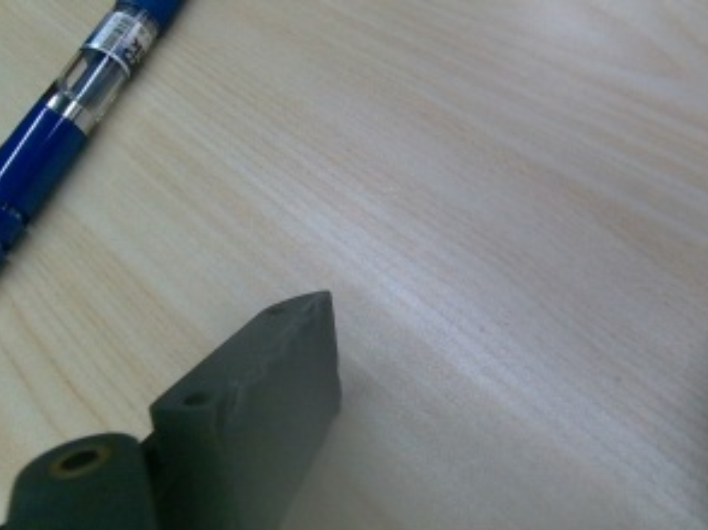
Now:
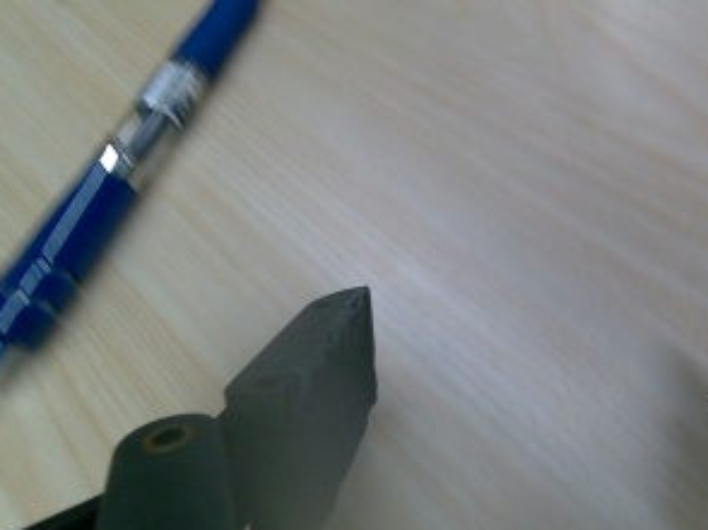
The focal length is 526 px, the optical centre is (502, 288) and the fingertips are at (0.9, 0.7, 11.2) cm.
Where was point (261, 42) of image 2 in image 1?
out of view
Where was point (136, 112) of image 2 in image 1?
[83, 59]
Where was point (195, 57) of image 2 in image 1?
[145, 8]
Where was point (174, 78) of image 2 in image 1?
[120, 24]
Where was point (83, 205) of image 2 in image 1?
[29, 146]
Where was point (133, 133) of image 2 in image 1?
[79, 77]
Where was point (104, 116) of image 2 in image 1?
[51, 65]
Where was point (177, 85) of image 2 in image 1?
[123, 31]
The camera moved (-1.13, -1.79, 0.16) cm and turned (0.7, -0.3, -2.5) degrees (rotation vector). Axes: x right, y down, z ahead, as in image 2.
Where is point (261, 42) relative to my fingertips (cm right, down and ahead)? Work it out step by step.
In image 1: out of view, so can't triangulate
Depth ≈ 16.6 cm
Right of the camera ≈ -7.7 cm
Down from the camera ≈ -7.9 cm
Offset = (right, down, depth) - fingertips = (-7.7, -7.9, 16.6) - (0.9, 0.7, 11.2) = (-8.6, -8.6, 5.4) cm
Would closing now pinch that exact spot? no
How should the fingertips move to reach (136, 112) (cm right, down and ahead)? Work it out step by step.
In image 1: (83, 59)
Lens distortion: small
With the camera's turn undone = (83, 59) rotated by (-0.7, 0.3, 2.5) degrees = (100, 50)
Shift in y = 50 - 112 = -62 px
Pixels from centre = 50 - 288 = -238 px
Depth = (focal length · move down - pixels from centre · move ahead) / shift = (526 · (-1.79) - (-238) · 0.16) / (-62) = (-941.54 - (-38.08)) / (-62) = -903.46 / (-62) = 14.6 cm
Right of the camera ≈ -10.3 cm
Down from the camera ≈ -5.0 cm
Offset = (right, down, depth) - fingertips = (-10.3, -5.0, 14.6) - (0.9, 0.7, 11.2) = (-11.2, -5.7, 3.4) cm
Would closing now pinch that exact spot? no
